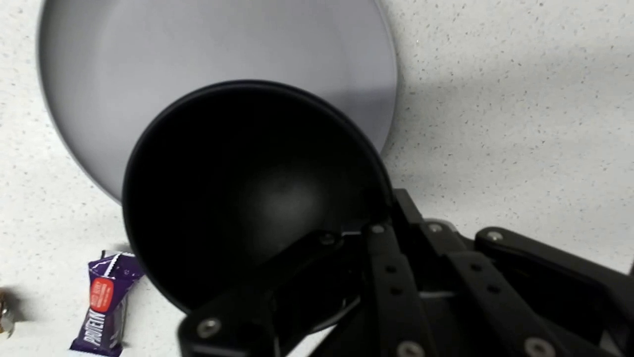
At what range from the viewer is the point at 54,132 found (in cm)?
29.3

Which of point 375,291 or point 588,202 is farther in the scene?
point 588,202

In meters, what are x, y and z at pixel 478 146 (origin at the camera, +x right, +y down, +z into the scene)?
(0.146, -0.026, 0.335)

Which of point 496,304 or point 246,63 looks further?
point 246,63

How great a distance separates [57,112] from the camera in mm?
273

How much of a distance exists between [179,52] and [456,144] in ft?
0.810

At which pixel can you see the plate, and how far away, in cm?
(228,45), 27.4 cm

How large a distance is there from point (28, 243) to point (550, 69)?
492 mm

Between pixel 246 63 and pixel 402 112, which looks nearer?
pixel 246 63

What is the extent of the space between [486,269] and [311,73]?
227mm

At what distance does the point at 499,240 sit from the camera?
11.9 centimetres

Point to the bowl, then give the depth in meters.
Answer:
[237, 163], 0.197 meters

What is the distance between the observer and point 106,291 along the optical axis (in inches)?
13.21

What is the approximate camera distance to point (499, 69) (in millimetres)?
304

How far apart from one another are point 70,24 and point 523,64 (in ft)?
1.146

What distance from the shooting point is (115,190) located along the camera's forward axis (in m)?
0.306

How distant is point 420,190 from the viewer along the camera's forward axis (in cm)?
35.0

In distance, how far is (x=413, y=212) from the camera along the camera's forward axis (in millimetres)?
141

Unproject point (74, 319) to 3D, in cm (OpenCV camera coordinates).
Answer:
(-25.9, 15.3, 38.0)
